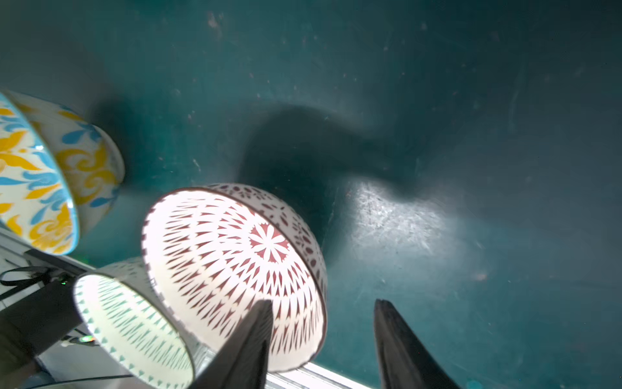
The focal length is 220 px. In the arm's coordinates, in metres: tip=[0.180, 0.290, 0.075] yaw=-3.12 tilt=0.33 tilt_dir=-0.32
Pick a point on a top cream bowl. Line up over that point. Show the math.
Top cream bowl: pixel (61, 161)
Where the gripper would land: (321, 301)
Offset right in the image ≈ -0.169 m
Offset up in the image ≈ 0.050 m
Image right, in the arm's axes = (cos(yaw), sin(yaw)) = (cos(-3.12), sin(-3.12)) = (-1.000, -0.022)
Image up, in the arm's axes = (-sin(yaw), cos(yaw)) = (0.022, -1.000)
Move = offset right × image right + offset up × image up = -0.169 × (-1.000, -0.022) + 0.050 × (0.022, -1.000) = (0.170, -0.046) m
New position = tip + move = (0.180, 0.290) + (0.170, -0.046) = (0.350, 0.244) m
Length of the move = √(0.170² + (-0.046)²) = 0.176 m
Lined up to begin with (within 0.02 m)? 0.176 ≥ 0.02, so no
